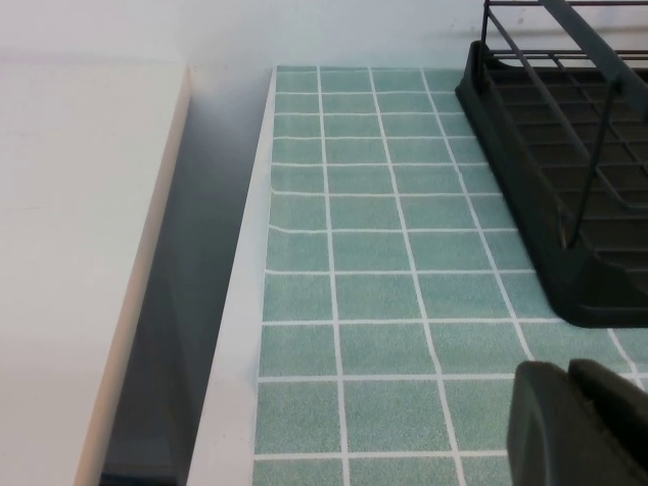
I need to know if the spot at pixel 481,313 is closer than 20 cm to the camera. No.
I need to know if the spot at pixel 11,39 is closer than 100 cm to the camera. Yes.
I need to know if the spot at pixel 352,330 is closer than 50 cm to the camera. Yes.
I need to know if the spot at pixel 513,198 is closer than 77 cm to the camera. Yes.
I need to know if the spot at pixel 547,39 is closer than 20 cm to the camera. No.
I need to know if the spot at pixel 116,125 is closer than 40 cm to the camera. No.
